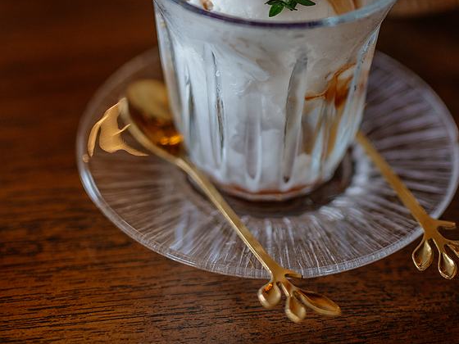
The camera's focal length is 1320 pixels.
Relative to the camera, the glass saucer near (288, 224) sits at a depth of 427 millimetres.
